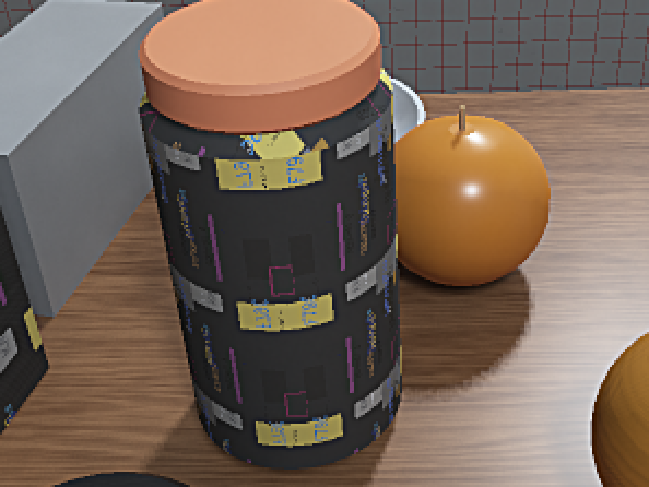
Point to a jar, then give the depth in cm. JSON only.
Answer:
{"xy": [278, 219], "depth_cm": 28.4}

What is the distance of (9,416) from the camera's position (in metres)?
0.380

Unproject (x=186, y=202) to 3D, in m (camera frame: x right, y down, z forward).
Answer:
(-0.039, -0.012, 0.290)

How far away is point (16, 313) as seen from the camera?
14.79 inches

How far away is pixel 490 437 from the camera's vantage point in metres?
0.357

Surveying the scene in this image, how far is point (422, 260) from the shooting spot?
402 mm

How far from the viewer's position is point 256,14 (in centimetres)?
30.3

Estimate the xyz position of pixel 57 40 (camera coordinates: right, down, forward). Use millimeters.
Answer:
(-123, -94, 468)

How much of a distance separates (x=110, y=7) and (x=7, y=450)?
0.230m

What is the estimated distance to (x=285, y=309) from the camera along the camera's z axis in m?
0.303

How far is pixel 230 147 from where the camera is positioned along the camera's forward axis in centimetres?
27.4

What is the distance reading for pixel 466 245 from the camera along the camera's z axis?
0.390 m
